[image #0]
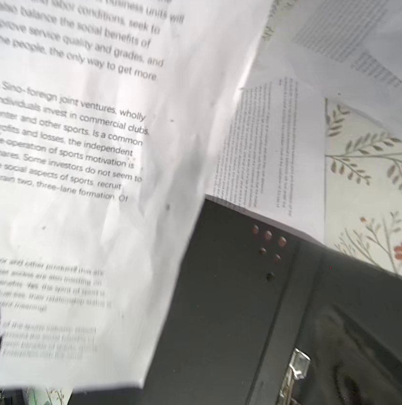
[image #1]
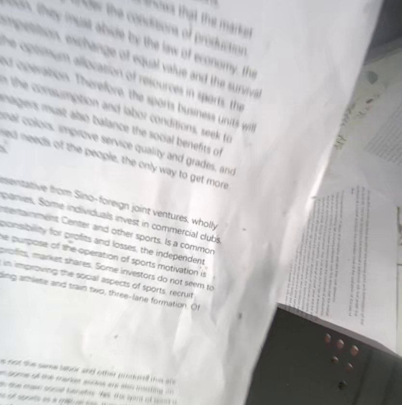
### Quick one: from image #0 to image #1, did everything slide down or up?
down

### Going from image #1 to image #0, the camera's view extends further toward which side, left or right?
right

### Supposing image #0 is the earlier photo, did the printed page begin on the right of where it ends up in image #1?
no

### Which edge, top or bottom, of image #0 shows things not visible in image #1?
bottom

